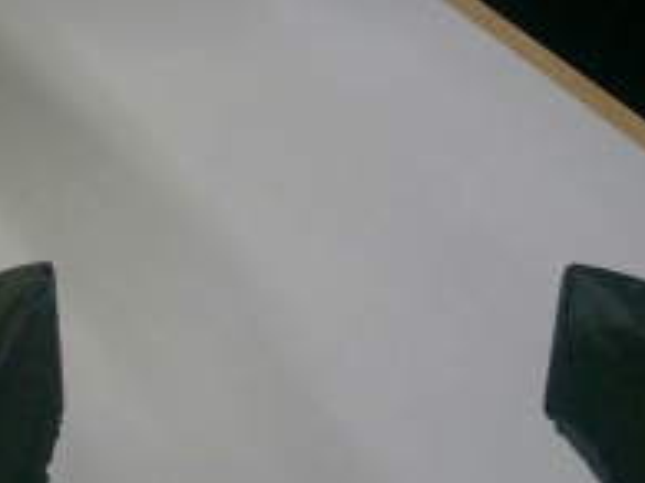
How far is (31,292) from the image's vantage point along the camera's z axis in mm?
85

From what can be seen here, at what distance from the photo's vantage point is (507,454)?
21.9 centimetres

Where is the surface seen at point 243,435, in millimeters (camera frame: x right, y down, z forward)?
(-21, 51, 188)

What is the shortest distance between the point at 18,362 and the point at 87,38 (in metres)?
0.247

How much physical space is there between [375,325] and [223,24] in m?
0.182

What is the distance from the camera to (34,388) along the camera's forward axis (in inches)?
3.20

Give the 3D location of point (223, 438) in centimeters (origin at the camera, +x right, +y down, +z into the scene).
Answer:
(-2.6, 5.1, 18.5)

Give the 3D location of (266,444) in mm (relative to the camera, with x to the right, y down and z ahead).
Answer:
(-15, 54, 188)

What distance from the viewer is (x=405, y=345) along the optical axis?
23.6 cm

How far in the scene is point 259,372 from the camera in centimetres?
20.5

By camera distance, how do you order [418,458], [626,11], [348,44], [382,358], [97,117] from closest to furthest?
[418,458] < [382,358] < [97,117] < [348,44] < [626,11]

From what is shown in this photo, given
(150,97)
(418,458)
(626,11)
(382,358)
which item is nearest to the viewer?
(418,458)

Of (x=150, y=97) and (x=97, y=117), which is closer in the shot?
(x=97, y=117)

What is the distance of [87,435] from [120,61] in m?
0.173

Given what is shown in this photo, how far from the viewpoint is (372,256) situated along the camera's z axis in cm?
26.2

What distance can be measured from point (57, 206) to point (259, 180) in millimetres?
78

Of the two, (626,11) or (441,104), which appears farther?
(626,11)

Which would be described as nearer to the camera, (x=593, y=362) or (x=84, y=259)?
(x=593, y=362)

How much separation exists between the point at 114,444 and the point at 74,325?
3.7cm

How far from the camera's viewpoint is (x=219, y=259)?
0.758ft

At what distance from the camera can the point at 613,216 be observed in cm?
35.1

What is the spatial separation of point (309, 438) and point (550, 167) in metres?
0.223

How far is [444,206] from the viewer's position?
30.4 centimetres
